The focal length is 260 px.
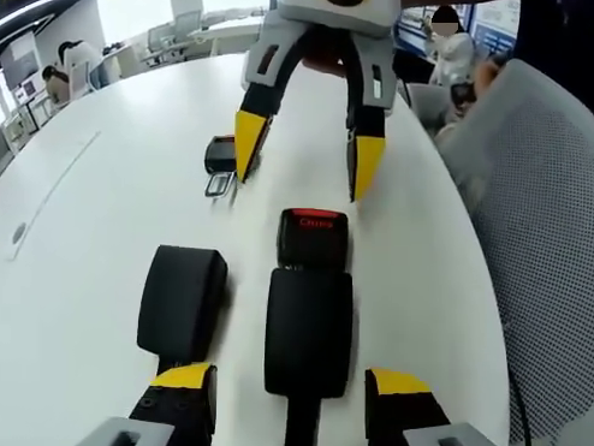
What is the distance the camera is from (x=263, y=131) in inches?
6.63

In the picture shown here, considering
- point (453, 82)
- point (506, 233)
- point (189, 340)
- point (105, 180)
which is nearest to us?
point (189, 340)

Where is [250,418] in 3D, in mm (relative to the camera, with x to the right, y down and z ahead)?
(-28, 121, 121)

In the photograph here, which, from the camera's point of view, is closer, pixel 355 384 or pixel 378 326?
pixel 355 384

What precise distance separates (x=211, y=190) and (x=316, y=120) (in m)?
0.179

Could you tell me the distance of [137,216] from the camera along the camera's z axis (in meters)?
0.223

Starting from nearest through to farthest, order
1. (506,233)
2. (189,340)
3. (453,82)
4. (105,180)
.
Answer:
1. (189,340)
2. (506,233)
3. (105,180)
4. (453,82)

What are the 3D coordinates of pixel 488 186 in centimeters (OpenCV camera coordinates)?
(21.4, -4.6, 22.4)

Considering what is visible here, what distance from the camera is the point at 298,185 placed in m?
0.246

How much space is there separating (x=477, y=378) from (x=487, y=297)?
72 mm

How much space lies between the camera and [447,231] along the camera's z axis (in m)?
0.214

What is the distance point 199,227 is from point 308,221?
10.1cm

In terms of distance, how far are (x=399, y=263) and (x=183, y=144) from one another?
0.289 m

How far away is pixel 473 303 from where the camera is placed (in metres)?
0.169

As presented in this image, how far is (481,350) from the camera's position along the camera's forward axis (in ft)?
0.471

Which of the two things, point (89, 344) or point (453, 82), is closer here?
point (89, 344)

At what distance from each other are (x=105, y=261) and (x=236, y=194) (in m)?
0.147

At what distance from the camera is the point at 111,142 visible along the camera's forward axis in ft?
1.084

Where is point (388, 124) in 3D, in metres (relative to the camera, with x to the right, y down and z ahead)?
(0.132, -0.144, 0.332)

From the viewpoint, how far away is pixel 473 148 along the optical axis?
250 mm

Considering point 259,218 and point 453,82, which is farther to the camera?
point 453,82

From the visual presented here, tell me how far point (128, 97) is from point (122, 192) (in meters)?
0.416

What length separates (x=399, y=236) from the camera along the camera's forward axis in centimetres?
21.0
